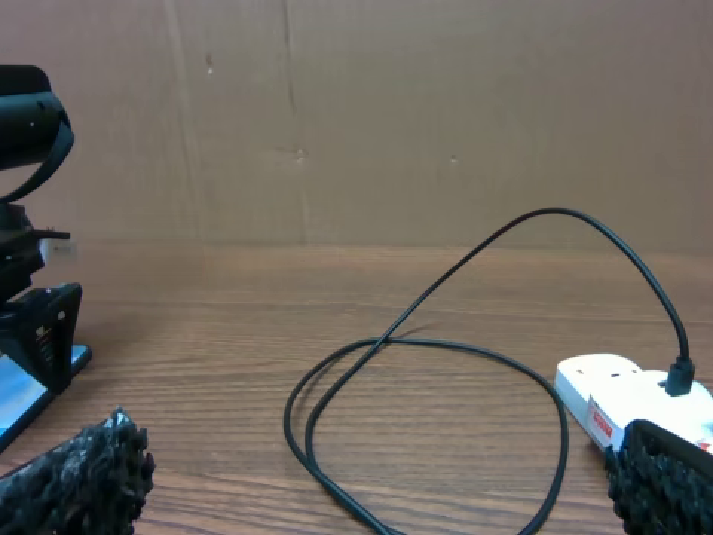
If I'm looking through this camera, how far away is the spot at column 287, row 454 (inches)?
The range from the camera to the spot at column 287, row 454 is 12.9 inches.

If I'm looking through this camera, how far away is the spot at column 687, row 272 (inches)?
The range from the camera to the spot at column 687, row 272 is 20.5 inches.

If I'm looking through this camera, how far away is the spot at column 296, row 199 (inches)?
The range from the camera to the spot at column 296, row 199 is 25.0 inches.

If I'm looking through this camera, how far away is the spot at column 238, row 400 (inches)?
The range from the camera to the spot at column 238, row 400 is 15.0 inches.

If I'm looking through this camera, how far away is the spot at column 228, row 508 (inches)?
The range from the camera to the spot at column 228, row 508 is 11.5 inches.

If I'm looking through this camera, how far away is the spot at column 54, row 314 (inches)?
The range from the camera to the spot at column 54, row 314 is 13.6 inches.

